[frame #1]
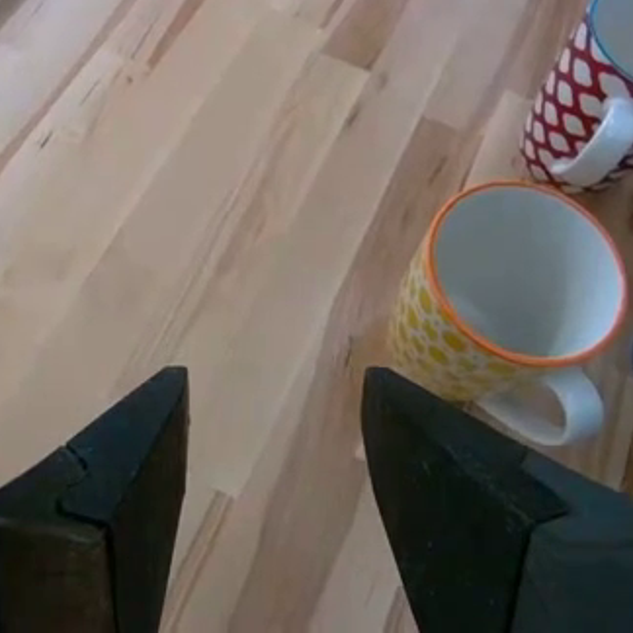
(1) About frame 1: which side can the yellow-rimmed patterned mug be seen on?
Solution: Right.
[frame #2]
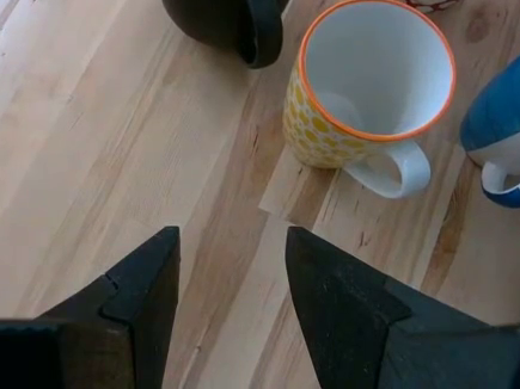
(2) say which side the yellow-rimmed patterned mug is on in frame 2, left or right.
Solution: Right.
